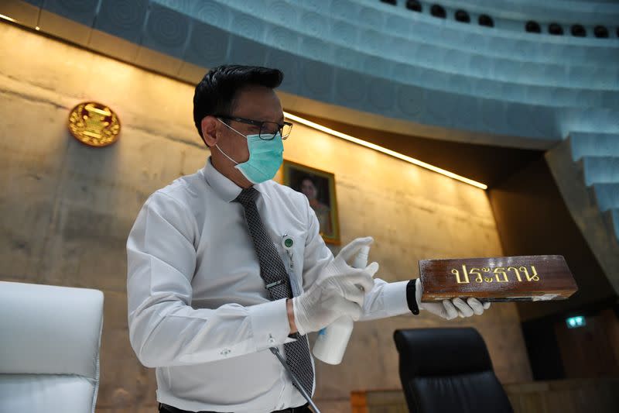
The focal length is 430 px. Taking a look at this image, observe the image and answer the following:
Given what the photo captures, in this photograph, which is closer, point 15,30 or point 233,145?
point 233,145

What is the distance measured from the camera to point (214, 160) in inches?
52.1

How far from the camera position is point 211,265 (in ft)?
3.48

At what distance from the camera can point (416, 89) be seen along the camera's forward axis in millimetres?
4320

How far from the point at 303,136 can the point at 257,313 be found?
3.39 m

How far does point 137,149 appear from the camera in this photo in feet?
10.2

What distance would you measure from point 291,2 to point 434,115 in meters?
1.85

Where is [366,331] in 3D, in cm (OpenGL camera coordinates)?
(49, -108, -370)

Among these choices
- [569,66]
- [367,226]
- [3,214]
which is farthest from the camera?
[569,66]

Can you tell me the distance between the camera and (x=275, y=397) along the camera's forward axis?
3.28ft

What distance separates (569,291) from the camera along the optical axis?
97 cm

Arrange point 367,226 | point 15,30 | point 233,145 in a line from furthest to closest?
point 367,226, point 15,30, point 233,145

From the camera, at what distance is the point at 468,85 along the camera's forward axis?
4.64m

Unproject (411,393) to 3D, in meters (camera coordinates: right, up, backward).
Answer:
(0.43, -0.80, -1.82)

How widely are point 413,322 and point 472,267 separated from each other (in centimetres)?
316

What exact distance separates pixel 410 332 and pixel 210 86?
1452 mm

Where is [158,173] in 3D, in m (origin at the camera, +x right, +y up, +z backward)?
(-1.12, 0.24, -3.16)

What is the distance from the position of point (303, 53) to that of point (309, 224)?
9.80ft

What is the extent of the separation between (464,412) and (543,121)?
3759 millimetres

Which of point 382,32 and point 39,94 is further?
point 382,32

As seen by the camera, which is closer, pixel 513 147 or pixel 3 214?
pixel 3 214

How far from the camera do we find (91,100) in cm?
303

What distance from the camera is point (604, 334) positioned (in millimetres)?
4207
